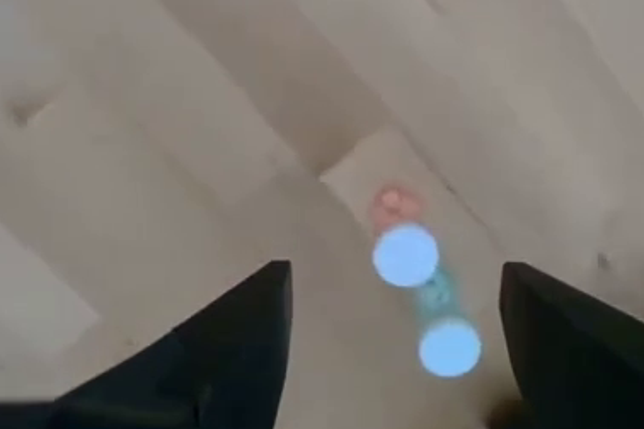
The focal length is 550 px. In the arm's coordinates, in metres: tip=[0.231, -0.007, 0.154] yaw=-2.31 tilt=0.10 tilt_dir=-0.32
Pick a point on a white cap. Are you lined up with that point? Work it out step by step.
White cap: at (406, 251)
Where the gripper would land: (390, 131)
Error right in the image ≈ 0.006 m
Error up in the image ≈ -0.041 m
Image right, in the arm's axes = (cos(yaw), sin(yaw)) = (cos(-2.31), sin(-2.31)) = (-0.674, -0.739)
Image up, in the arm's axes = (-sin(yaw), cos(yaw)) = (0.739, -0.674)
Move = error right * image right + error up * image up = 0.006 * (-0.674, -0.739) + (-0.041) * (0.739, -0.674) = (-0.034, 0.023) m
Target = tip + move = (0.231, -0.007) + (-0.034, 0.023) = (0.197, 0.016) m
Distance to move = sqrt((-0.034)^2 + 0.023^2) = 0.041 m
Lined up (within 0.02 m)? 0.041 >= 0.02, so no
